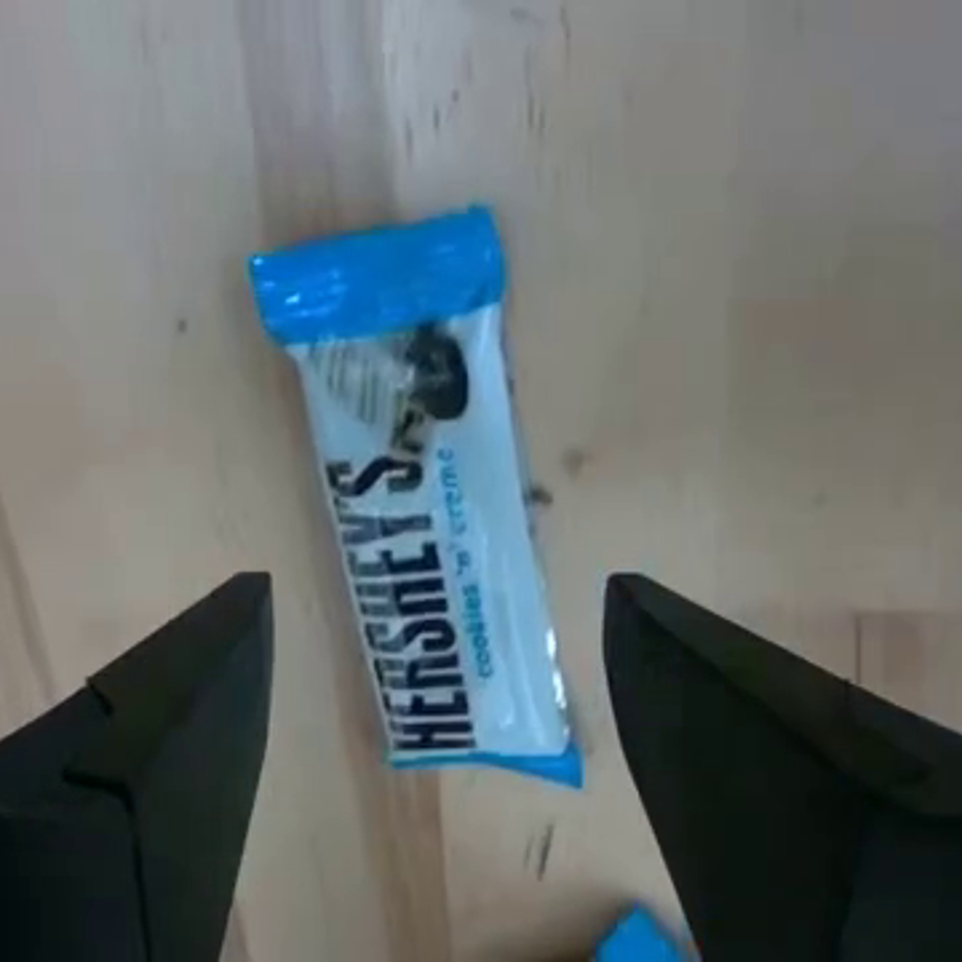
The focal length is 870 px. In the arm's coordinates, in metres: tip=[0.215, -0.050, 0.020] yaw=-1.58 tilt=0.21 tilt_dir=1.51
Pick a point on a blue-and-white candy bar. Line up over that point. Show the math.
Blue-and-white candy bar: pixel (423, 602)
Spot straight below the gripper: (478, 558)
Error right in the picture ~ -0.008 m
Error up in the picture ~ -0.008 m
Picture right, in the arm's axes = (cos(yaw), sin(yaw)) = (cos(-1.58), sin(-1.58)) = (-0.009, -1.000)
Picture up, in the arm's axes = (-sin(yaw), cos(yaw)) = (1.000, -0.009)
Move = error right * picture right + error up * picture up = -0.008 * (-0.009, -1.000) + (-0.008) * (1.000, -0.009) = (-0.008, 0.008) m
Target = tip + move = (0.215, -0.050) + (-0.008, 0.008) = (0.207, -0.042) m
Length of the move = sqrt((-0.008)**2 + 0.008**2) = 0.011 m
Lined up to begin with (within 0.02 m)? 0.011 < 0.02, so yes
